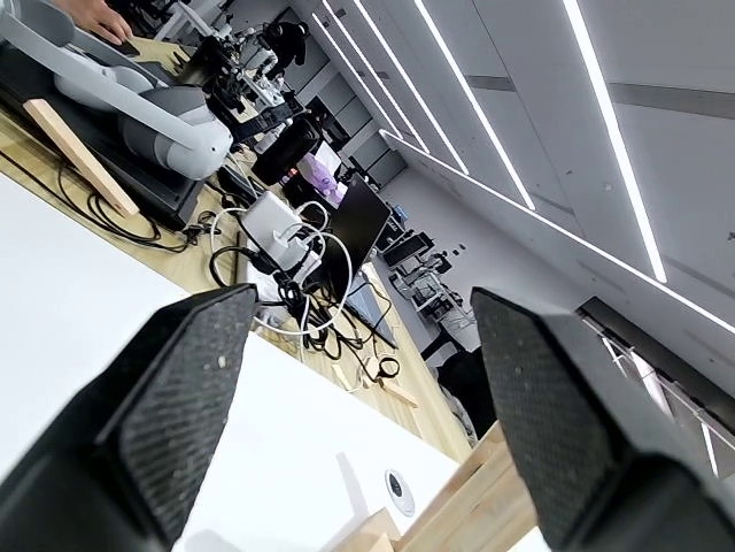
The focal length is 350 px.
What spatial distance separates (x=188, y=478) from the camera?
6.8cm

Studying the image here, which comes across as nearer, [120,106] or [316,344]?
[120,106]

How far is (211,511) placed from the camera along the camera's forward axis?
248 mm

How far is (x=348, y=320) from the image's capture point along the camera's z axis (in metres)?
0.792

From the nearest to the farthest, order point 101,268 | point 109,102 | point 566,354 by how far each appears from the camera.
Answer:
point 566,354 → point 101,268 → point 109,102

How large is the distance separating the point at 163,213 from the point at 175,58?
3.871 ft

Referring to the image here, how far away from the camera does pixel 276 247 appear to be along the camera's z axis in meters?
0.539

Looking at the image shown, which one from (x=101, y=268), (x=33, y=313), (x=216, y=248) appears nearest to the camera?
(x=33, y=313)

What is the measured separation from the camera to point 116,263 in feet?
1.124

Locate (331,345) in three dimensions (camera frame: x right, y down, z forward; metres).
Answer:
(-0.061, 0.110, 0.626)

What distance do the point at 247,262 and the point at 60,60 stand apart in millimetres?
308

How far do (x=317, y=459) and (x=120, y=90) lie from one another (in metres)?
0.479

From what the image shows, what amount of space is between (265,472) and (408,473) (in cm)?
27.5

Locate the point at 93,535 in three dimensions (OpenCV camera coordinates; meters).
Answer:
(-0.039, 0.036, 0.049)

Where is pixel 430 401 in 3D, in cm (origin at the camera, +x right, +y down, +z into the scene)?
(16.3, 29.3, 86.9)

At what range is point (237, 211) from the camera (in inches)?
25.82

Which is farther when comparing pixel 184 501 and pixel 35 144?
pixel 35 144

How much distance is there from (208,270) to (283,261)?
0.110 metres

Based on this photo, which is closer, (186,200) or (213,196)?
(186,200)

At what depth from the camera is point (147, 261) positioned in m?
0.389

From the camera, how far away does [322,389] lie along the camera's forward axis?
485 millimetres

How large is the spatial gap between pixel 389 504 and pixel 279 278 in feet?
1.101

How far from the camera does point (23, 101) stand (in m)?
0.361
